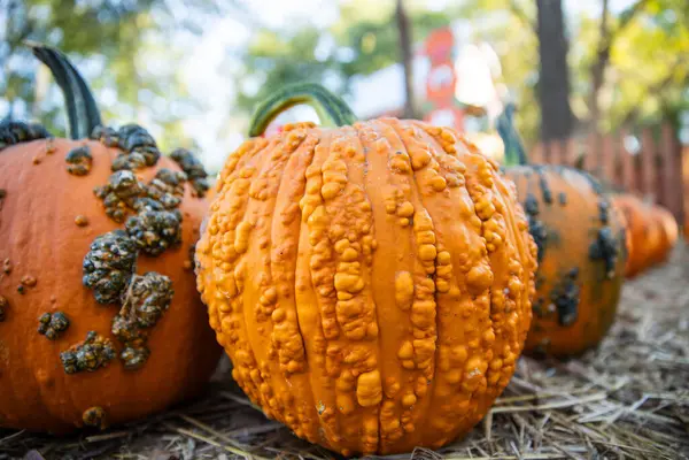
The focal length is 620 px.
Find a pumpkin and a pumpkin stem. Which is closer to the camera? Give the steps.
Pumpkin: pixel (365, 277), depth ≈ 41.5 cm
Pumpkin stem: pixel (302, 96), depth ≈ 54.3 cm
Depths: 41.5 < 54.3
Closer to the camera: pumpkin
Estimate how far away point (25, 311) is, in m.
0.46
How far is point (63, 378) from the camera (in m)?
0.47
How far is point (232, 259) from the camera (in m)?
0.44
